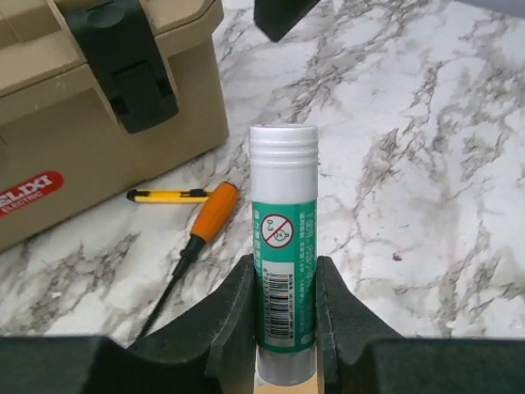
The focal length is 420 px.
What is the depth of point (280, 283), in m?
0.12
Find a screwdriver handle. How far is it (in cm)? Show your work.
Location: (215, 214)
Edges: (201, 237), (232, 183)
Span in pixels = √((232 - 201)² + (237 - 183)²) = 62 px
Physical span ≈ 6.2 cm
Distance from the camera = focal length × physical span / span in pixels = 420 × 6.2 / 62 = 42.0 cm
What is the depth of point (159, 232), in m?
0.42
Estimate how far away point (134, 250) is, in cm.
41.2
